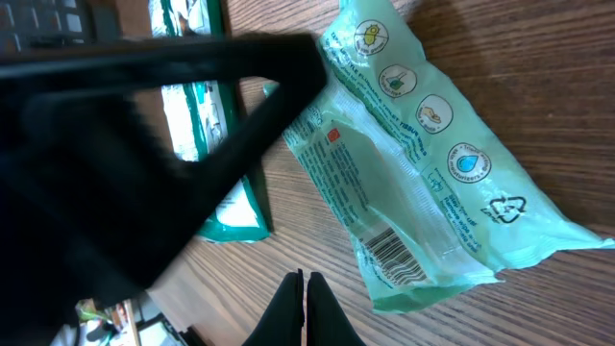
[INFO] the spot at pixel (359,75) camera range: 0.117 m
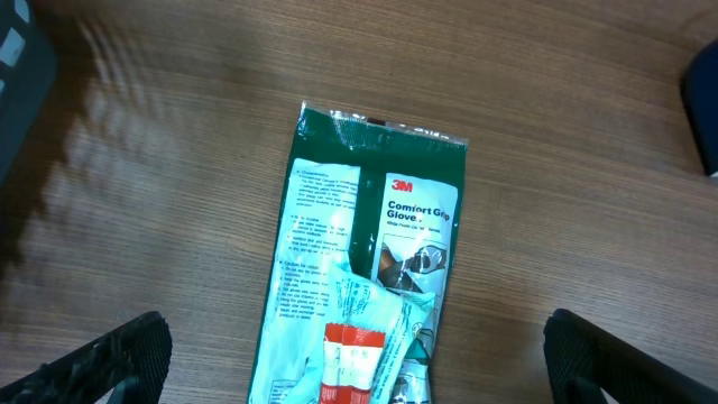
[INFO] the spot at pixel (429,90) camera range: 0.310 m
